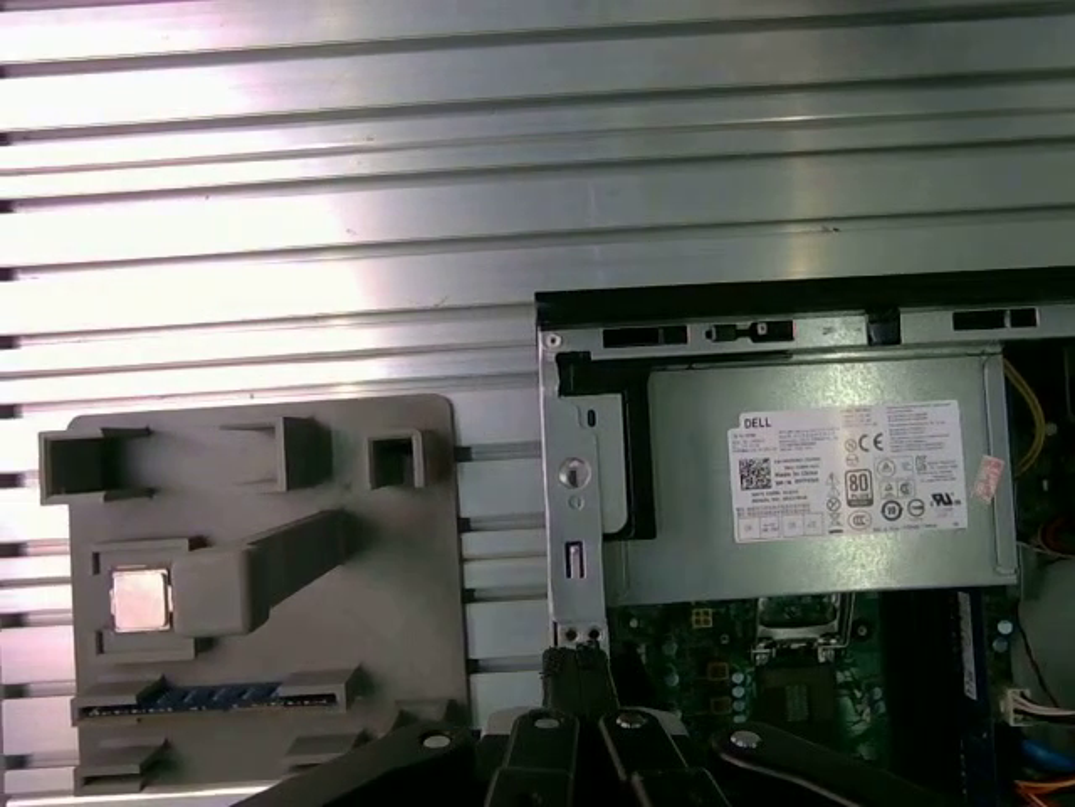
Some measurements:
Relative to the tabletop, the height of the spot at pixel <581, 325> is 0.168 m.
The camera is 0.375 m above the tabletop.
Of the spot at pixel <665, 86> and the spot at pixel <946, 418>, the spot at pixel <946, 418> is higher.
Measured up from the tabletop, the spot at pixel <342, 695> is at 0.026 m.
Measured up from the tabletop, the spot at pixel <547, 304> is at 0.171 m.
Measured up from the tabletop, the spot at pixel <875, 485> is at 0.156 m.
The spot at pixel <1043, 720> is 0.043 m above the tabletop.
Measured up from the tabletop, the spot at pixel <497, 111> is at 0.000 m.
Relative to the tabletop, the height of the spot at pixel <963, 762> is 0.021 m.
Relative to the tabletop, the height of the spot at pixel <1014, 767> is 0.034 m.
